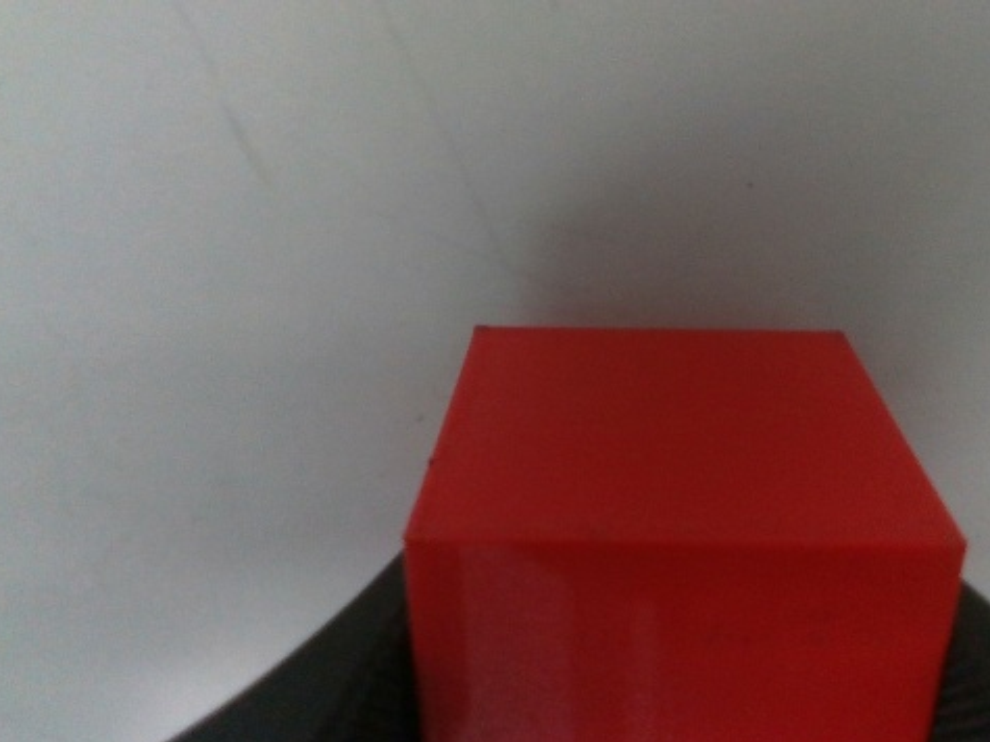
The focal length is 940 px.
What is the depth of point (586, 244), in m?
0.126
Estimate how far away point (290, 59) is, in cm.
11.9
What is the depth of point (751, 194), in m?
0.125
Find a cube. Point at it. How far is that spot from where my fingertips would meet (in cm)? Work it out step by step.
Where the fingertips would meet: at (651, 634), depth ≈ 11.9 cm
Cube: at (680, 545), depth ≈ 8.2 cm
Ahead = object depth − fingertip depth = 8.2 − 11.9 = -3.7 cm
Right of the fingertips ≈ 0.0 cm
Down from the fingertips ≈ -1.8 cm
Total distance = √(ahead² + right² + down²) = √((-3.7)² + 0.0² + (-1.8)²) = 4.1 cm
